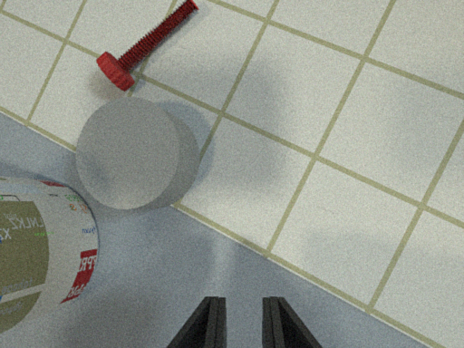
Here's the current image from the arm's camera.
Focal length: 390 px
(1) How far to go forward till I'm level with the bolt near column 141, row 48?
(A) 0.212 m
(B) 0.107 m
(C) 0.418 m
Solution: (B)
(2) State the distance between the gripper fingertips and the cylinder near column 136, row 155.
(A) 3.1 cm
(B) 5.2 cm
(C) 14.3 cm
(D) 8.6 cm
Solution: (D)
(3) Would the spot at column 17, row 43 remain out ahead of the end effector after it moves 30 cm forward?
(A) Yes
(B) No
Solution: (B)
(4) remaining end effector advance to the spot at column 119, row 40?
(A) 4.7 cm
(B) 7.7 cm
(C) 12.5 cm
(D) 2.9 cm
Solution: (C)
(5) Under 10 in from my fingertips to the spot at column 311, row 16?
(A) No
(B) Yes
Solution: (B)
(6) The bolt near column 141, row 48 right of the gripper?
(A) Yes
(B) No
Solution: (B)
